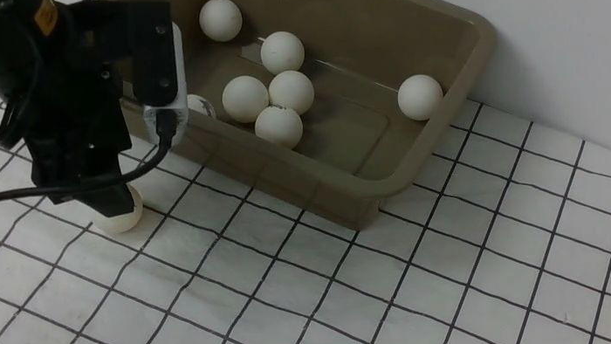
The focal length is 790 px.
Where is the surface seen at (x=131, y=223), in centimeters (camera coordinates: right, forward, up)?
(-13.4, 61.5, -4.0)

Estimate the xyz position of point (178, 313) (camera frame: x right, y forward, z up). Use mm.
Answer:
(-92, 575, -103)

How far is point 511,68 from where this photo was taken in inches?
27.08

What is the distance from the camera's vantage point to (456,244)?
0.621 meters

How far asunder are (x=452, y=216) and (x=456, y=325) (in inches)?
3.98

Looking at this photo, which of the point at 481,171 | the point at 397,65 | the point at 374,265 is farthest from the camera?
the point at 397,65

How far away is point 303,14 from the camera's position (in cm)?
73.8

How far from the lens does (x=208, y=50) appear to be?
76.8 centimetres

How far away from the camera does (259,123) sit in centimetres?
66.2

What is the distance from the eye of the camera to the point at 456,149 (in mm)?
688

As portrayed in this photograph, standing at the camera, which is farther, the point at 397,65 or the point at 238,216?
the point at 397,65

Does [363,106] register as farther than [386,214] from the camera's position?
Yes

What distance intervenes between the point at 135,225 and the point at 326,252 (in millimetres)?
152

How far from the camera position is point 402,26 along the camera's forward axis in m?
0.692

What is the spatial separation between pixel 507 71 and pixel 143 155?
12.71 inches

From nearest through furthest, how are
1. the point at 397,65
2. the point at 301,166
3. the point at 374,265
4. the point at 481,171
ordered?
1. the point at 301,166
2. the point at 374,265
3. the point at 481,171
4. the point at 397,65

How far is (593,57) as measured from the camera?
2.102 ft

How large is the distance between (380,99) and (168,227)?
0.232 meters

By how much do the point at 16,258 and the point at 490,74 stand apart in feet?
1.388

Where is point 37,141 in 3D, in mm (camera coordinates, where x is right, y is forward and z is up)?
(-167, 503, 18)

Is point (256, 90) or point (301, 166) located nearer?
point (301, 166)

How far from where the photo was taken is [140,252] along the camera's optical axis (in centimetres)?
61.0

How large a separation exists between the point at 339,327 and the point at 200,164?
19.1 cm
